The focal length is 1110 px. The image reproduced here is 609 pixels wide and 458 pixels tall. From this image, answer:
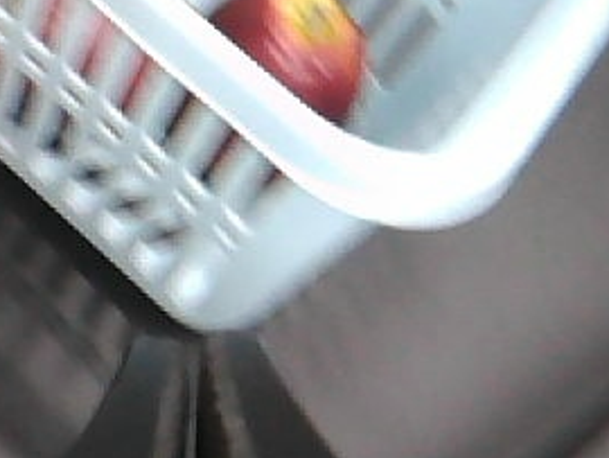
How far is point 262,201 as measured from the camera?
33.2 cm

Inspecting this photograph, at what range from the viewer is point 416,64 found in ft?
1.518

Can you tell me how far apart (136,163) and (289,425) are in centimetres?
25.0

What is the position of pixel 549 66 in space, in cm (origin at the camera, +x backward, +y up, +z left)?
(-35.3, 5.0, -7.5)

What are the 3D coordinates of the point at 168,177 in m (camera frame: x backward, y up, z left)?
(-0.335, 0.015, 0.041)

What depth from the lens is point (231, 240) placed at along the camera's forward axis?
347mm

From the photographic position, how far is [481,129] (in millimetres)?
324

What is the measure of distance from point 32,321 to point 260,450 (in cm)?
30.0

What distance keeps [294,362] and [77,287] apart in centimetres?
8.4

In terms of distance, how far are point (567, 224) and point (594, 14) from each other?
0.524 feet

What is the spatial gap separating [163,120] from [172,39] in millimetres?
48

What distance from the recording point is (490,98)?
34.5 centimetres

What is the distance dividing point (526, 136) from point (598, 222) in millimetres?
215

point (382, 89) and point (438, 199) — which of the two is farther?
point (382, 89)

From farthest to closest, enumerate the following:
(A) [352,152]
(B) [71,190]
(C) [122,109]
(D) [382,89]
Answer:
(D) [382,89] > (B) [71,190] > (C) [122,109] > (A) [352,152]

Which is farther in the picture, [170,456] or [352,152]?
[352,152]

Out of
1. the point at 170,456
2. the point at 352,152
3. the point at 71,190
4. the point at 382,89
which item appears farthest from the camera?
the point at 382,89

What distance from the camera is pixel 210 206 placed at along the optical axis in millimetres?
335

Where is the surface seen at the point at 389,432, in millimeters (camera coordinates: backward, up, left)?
(-419, -73, -30)

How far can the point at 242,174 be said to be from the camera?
1.025 ft

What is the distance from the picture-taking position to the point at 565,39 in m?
0.365

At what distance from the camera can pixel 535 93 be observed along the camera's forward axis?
1.117ft

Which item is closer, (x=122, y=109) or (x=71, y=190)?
(x=122, y=109)
